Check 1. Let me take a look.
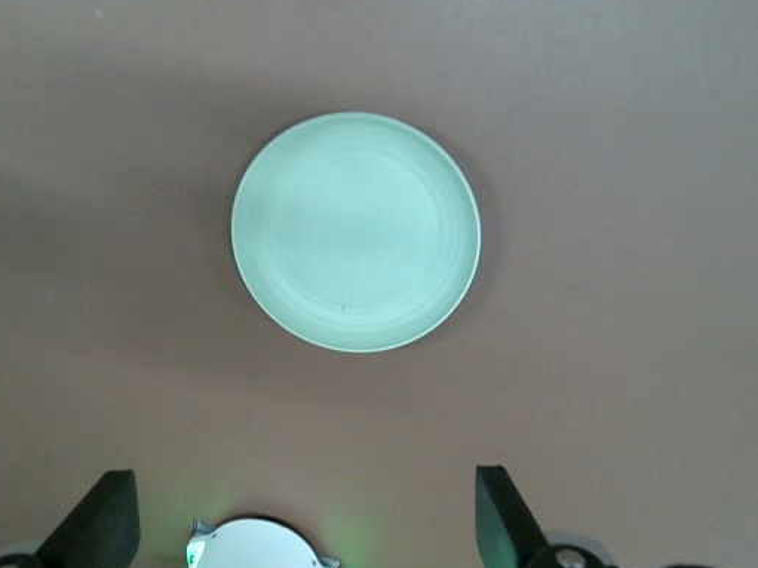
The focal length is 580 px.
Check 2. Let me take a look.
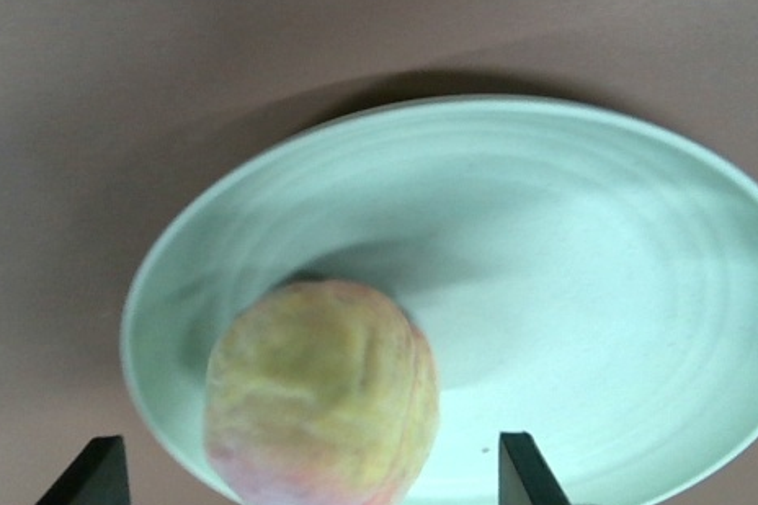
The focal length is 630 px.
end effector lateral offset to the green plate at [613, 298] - Right by 10 cm.
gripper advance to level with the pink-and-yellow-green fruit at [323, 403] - 2 cm.
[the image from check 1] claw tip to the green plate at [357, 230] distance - 38 cm.
